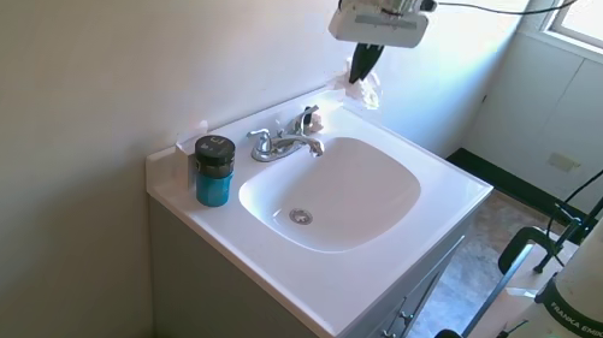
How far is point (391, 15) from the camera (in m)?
0.872
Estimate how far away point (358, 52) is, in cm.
95.2
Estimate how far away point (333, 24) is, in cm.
88.2
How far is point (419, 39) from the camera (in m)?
0.947
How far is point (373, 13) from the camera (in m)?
0.872
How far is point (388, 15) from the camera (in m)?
0.872
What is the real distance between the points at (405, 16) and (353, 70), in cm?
14.1
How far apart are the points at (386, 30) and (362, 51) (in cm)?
5.7
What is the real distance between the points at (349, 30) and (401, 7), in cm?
9.7
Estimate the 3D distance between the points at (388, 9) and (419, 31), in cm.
11.7
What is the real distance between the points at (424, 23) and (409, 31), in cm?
3.0
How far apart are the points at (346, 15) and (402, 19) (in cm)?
12.8
